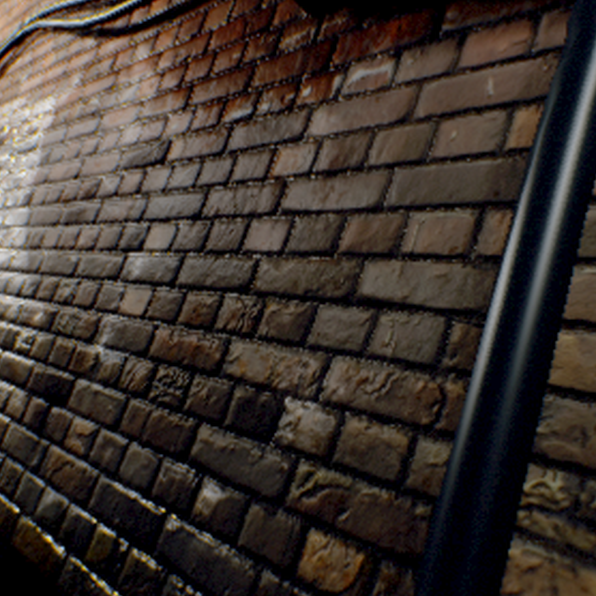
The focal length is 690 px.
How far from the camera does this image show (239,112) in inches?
71.2

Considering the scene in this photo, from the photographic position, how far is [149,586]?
133 cm

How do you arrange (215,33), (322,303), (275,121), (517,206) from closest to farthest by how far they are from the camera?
(517,206)
(322,303)
(275,121)
(215,33)

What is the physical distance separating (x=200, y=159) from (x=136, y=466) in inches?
32.5

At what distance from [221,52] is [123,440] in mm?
1137

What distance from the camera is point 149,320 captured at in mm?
1736

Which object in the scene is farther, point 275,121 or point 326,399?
point 275,121

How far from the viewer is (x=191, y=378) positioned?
150cm

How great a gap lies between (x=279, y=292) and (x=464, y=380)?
505mm

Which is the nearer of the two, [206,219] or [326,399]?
[326,399]

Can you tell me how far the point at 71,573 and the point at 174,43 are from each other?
64.5 inches

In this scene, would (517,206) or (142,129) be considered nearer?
(517,206)

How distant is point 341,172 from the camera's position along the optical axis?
4.58 feet

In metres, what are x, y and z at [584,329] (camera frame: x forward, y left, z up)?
(0.89, -0.38, -0.04)

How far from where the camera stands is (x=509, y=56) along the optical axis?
46.3 inches

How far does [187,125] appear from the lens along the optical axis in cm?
201

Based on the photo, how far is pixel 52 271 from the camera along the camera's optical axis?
234cm

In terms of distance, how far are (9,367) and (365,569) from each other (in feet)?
5.45

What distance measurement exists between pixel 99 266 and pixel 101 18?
44.9 inches

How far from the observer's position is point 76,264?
7.26ft

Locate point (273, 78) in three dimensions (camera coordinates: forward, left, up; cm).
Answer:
(174, 6, 56)

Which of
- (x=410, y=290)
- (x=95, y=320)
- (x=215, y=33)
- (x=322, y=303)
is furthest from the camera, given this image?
(x=215, y=33)

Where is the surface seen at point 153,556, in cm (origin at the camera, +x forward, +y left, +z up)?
(135, 28, -51)
